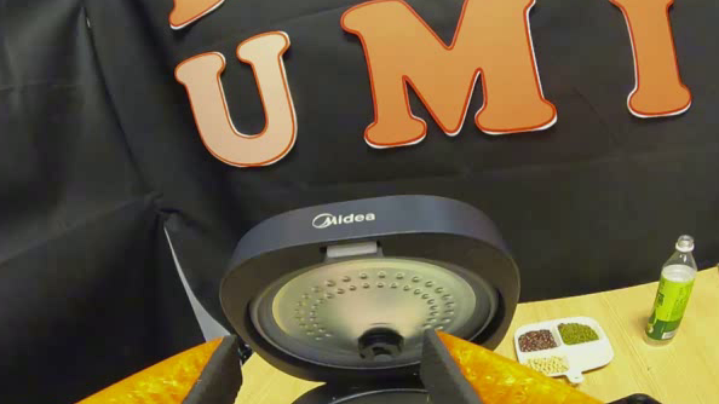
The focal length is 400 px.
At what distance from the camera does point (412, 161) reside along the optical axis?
73.7cm

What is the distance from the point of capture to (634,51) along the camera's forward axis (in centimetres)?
53.5

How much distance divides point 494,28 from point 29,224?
101.5 cm

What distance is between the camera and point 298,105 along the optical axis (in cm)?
76.5

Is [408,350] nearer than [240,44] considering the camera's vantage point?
Yes

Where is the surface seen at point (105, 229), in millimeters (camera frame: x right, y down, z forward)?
(-620, 87, 806)

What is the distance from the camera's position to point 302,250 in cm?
23.2

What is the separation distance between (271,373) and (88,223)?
575mm

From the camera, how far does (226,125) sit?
2.761 ft

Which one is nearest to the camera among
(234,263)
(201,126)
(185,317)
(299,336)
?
(234,263)

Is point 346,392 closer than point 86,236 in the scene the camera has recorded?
Yes

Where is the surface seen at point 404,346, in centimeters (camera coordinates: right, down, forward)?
(4.5, 15.6, 34.4)

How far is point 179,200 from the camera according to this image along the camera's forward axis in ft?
3.25

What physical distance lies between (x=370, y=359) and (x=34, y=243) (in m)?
0.72

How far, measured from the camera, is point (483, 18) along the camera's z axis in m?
0.60

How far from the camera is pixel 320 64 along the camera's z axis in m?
0.72

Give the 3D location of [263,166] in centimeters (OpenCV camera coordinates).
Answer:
(-21.9, -9.2, 85.8)

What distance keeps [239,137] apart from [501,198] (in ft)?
1.93

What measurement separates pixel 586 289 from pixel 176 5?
1.21 meters

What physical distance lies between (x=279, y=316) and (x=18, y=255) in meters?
0.65

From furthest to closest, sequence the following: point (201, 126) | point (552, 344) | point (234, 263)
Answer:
point (201, 126) → point (552, 344) → point (234, 263)

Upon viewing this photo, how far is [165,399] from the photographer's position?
0.291 feet

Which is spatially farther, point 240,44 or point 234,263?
point 240,44
